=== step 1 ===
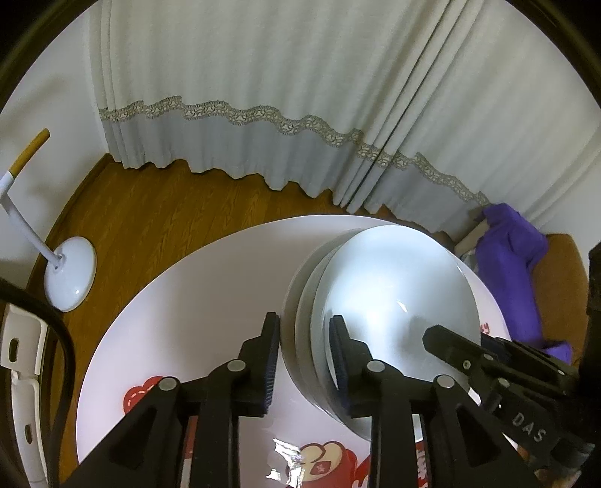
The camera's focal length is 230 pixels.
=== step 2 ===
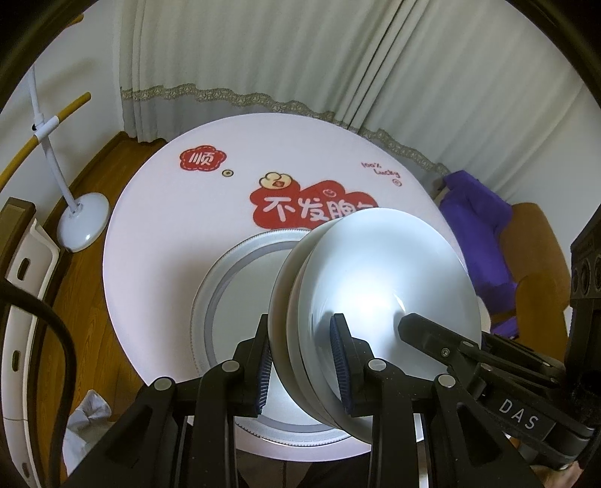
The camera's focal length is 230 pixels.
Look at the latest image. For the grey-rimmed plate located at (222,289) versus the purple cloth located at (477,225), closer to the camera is the grey-rimmed plate.
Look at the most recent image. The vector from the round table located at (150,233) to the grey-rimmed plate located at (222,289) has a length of 0.126 meters.
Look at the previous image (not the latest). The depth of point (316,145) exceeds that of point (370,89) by 0.242 meters.
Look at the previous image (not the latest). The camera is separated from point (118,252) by 0.820 meters.
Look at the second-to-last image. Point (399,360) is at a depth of 0.149 meters.
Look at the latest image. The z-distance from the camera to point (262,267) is 0.263 meters.
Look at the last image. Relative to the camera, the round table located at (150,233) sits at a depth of 0.250 meters.
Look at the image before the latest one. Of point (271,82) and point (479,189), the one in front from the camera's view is point (271,82).
